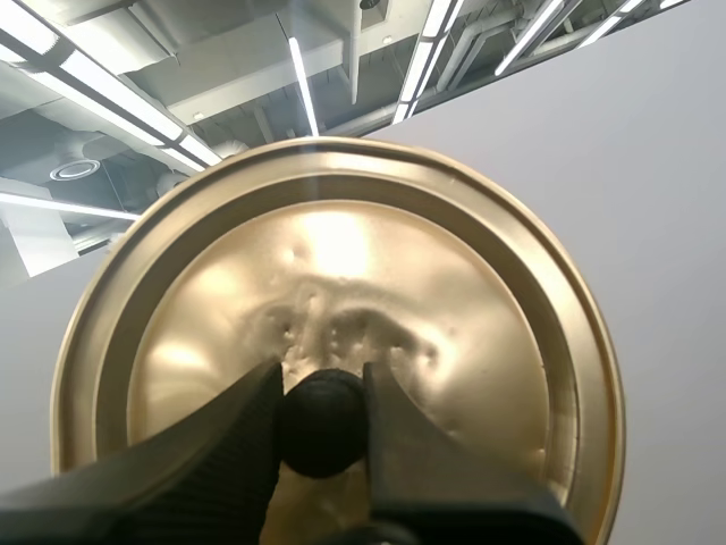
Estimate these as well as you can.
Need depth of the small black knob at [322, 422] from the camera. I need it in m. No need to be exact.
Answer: About 0.12 m.
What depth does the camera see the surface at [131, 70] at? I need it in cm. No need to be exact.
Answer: About 216 cm.
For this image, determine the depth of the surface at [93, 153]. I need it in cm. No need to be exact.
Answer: About 262 cm.
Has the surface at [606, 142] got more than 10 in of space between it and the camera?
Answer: Yes.
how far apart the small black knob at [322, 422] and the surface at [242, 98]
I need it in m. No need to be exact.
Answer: About 3.02 m.
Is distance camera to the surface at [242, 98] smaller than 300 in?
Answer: Yes.
